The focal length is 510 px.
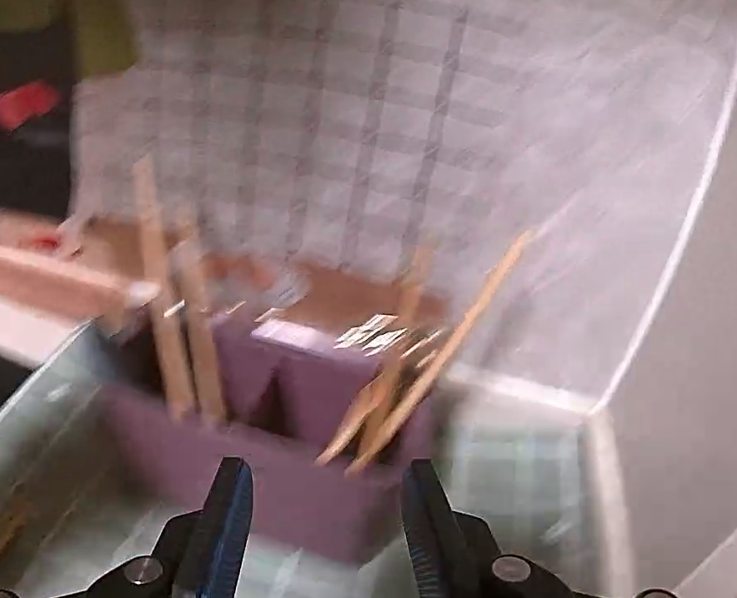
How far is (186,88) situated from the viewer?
32.8 centimetres

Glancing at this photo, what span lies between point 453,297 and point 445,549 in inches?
11.63

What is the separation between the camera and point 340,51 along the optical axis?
0.300 meters

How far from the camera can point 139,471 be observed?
29.0cm

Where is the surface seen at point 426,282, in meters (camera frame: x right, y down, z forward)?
(0.042, -0.012, 0.369)

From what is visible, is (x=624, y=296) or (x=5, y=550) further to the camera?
(x=624, y=296)

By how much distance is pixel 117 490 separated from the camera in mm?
304

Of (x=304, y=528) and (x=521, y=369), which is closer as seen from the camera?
(x=304, y=528)

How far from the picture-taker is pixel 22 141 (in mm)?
370

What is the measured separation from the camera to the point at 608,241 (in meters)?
0.325

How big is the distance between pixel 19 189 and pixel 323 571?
1.398 feet

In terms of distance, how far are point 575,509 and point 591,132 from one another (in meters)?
0.255

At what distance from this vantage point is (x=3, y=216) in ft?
1.365

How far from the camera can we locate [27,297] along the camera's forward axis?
0.442 metres

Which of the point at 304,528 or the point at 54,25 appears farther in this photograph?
the point at 54,25

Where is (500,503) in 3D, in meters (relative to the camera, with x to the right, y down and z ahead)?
(0.099, 0.147, 0.344)

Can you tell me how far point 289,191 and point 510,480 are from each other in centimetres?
26.7

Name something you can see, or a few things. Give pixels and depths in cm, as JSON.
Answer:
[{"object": "holder", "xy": [298, 491], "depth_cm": 25.9}]
